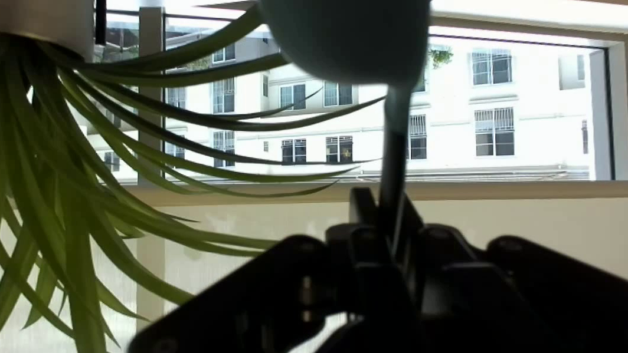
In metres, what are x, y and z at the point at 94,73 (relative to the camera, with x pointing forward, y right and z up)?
(0.266, -0.138, 0.065)

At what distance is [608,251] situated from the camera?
3.386 ft

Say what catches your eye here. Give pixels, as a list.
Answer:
- window [624,117]
- pale building [553,99]

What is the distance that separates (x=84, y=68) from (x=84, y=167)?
0.062 m

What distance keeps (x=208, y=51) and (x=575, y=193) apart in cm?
101.0

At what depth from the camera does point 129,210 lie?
260 mm

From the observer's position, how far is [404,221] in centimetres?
14.0

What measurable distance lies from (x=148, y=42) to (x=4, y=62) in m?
0.578

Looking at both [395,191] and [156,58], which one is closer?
[395,191]

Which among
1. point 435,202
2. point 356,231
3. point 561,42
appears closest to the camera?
point 356,231

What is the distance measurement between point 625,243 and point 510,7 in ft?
1.985

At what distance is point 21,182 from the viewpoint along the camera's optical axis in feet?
0.807

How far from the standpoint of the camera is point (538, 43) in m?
1.170

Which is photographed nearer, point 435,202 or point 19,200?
point 19,200

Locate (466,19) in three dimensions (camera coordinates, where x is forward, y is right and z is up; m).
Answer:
(1.053, 0.367, 0.382)

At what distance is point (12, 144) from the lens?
0.242 m

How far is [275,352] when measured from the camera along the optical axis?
110 mm

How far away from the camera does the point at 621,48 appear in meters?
1.227
